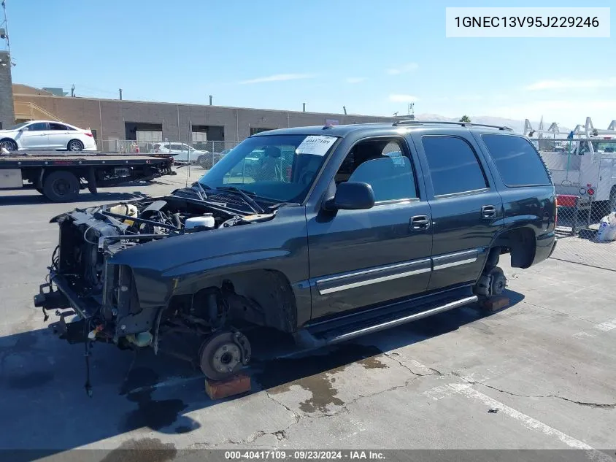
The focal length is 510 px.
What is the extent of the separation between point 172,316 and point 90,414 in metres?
0.86

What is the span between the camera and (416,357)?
466 centimetres

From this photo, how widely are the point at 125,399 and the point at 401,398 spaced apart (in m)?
2.06

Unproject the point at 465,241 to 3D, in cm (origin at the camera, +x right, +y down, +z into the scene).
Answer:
(152, 10, 496)

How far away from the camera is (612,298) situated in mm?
6556

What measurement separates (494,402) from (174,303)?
2.51 m

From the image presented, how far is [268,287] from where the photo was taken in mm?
3987

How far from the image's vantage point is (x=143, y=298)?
3.30 m

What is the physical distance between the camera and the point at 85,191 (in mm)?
18991

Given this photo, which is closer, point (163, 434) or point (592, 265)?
point (163, 434)

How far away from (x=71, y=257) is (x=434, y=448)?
11.3 ft

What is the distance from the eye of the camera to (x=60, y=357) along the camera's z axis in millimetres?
4486

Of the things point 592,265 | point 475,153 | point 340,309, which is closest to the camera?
point 340,309

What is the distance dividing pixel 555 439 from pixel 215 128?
44146 mm

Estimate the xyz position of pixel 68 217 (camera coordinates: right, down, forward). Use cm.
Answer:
(-210, -12, 451)

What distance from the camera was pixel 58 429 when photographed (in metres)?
3.39

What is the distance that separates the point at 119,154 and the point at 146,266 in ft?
51.9

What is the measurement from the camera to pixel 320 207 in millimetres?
3976

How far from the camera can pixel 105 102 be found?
3789cm

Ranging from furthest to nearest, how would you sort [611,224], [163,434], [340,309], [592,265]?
[611,224], [592,265], [340,309], [163,434]

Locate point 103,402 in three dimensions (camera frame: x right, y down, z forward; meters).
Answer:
(-1.49, 1.25, 3.75)

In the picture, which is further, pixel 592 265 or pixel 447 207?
pixel 592 265

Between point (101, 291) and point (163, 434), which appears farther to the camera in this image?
point (101, 291)
